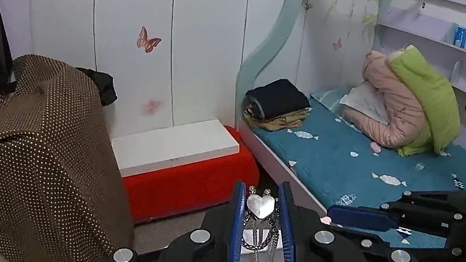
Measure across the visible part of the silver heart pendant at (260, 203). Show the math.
Real size ≈ 1.3 cm
Opposite edges: (251, 212), (270, 195)
Size in the image = sqrt((270 - 251)^2 + (212 - 195)^2) = 25 px
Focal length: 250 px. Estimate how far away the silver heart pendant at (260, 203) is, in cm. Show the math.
Distance from the camera = focal length * real size / size in the image = 250 * 1.3 / 25 = 13.0 cm
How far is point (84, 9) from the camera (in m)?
0.856
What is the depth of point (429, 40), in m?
1.375
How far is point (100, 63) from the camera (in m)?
1.014
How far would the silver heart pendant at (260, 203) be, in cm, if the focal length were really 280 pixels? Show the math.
Distance from the camera = focal length * real size / size in the image = 280 * 1.3 / 25 = 14.6 cm
